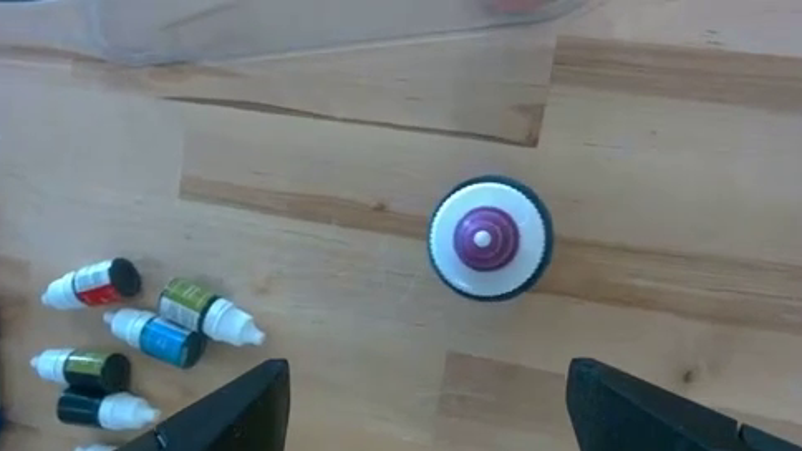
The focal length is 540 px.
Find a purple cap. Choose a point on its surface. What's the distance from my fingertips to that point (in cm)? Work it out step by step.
Where the fingertips would meet: at (443, 390), depth ≈ 10.9 cm
Purple cap: at (486, 229), depth ≈ 12.4 cm
Ahead = object depth − fingertip depth = 12.4 − 10.9 = 1.5 cm
Right of the fingertips ≈ 1.1 cm
Down from the fingertips ≈ -3.4 cm
Distance = √(ahead² + right² + down²) = √(1.5² + 1.1² + (-3.4)²) = 3.9 cm
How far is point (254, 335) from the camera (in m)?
0.24
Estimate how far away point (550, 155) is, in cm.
21.4
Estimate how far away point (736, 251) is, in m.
0.20
